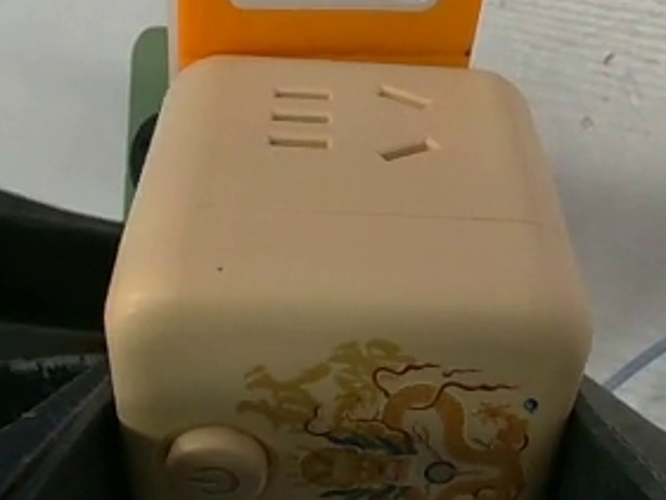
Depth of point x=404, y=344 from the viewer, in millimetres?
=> 102 millimetres.
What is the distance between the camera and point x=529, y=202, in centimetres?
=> 11.4 centimetres.
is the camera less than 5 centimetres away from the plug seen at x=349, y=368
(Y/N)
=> N.
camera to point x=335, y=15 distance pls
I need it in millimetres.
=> 143 millimetres.
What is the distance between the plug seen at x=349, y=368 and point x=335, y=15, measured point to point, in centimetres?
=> 6.2 centimetres.
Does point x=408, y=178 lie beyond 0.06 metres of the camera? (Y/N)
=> Y.
